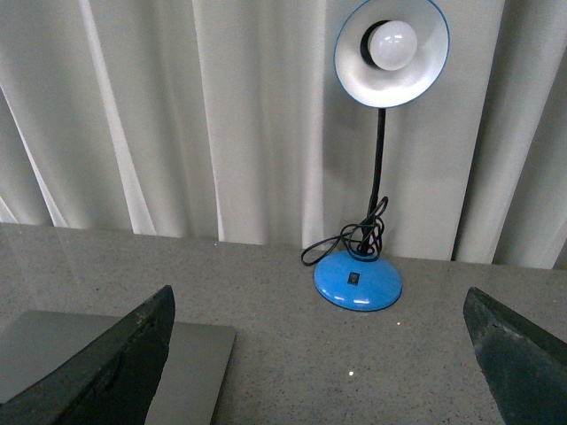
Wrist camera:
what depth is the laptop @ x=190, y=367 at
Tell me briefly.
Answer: Depth: 0.423 metres.
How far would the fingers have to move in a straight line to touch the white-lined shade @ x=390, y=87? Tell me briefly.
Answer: Approximately 0.361 metres.
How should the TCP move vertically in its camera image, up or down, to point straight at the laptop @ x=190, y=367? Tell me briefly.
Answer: Down, as the camera sees it.
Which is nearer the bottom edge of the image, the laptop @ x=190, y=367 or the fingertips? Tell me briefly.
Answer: The laptop @ x=190, y=367 is closer to the bottom edge than the fingertips.
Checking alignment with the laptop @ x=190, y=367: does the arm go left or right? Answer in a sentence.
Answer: I'd say left.
